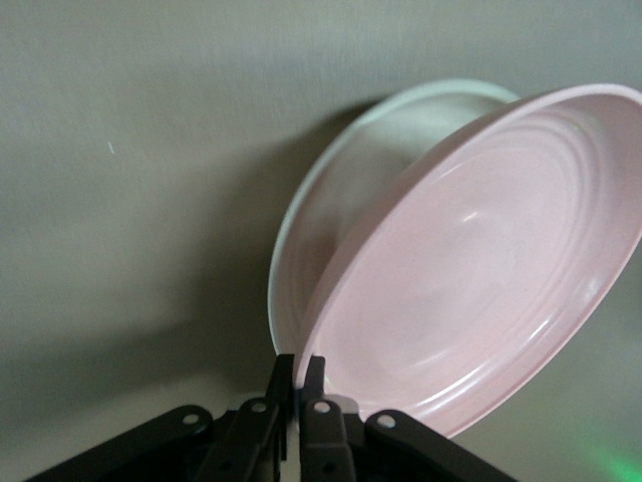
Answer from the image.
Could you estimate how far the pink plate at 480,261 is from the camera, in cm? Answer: ~19.3 centimeters
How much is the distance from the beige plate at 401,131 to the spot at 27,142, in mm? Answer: ~160 millimeters
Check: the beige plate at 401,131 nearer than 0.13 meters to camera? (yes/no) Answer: no
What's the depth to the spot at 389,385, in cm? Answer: ~21.2 centimeters
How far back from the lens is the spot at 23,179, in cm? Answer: ~14.7 centimeters
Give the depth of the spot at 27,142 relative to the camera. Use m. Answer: ~0.145 meters
